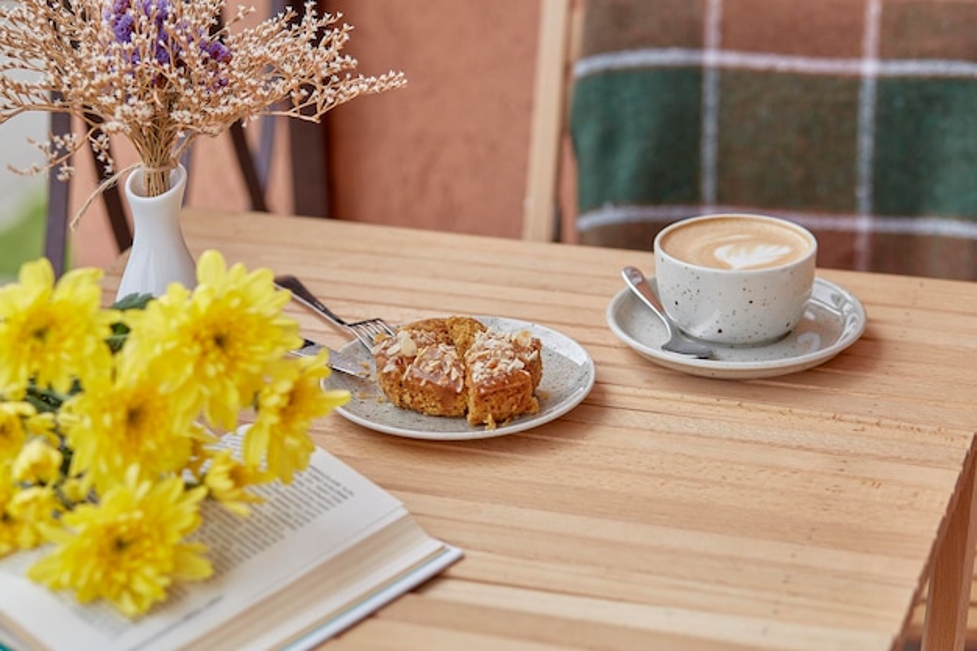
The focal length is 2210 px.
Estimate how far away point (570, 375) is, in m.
1.31
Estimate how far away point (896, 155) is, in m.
1.80
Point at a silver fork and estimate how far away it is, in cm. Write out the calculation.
Location: (328, 314)
Opposite edges: (275, 280), (392, 333)
Span in pixels = sqrt((392 - 275)**2 + (333 - 280)**2) = 128 px
True span ~ 8.1 cm
Depth = focal length * true span / span in pixels = 2210 * 8.1 / 128 = 139.9 cm
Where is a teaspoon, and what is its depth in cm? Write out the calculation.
Location: (659, 309)
Opposite edges: (625, 267), (701, 358)
Span in pixels = sqrt((701 - 625)**2 + (358 - 267)**2) = 119 px
True span ~ 7.3 cm
Depth = focal length * true span / span in pixels = 2210 * 7.3 / 119 = 135.6 cm
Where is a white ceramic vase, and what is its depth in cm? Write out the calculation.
Location: (156, 239)
Opposite edges: (155, 295), (174, 169)
Span in pixels = sqrt((174 - 155)**2 + (295 - 169)**2) = 127 px
True span ~ 7.6 cm
Depth = focal length * true span / span in pixels = 2210 * 7.6 / 127 = 132.3 cm
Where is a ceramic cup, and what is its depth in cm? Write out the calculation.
Location: (735, 277)
Opposite edges: (656, 273), (813, 278)
Span in pixels = sqrt((813 - 656)**2 + (278 - 273)**2) = 157 px
True span ~ 9.7 cm
Depth = focal length * true span / span in pixels = 2210 * 9.7 / 157 = 136.5 cm
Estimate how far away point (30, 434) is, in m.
1.10
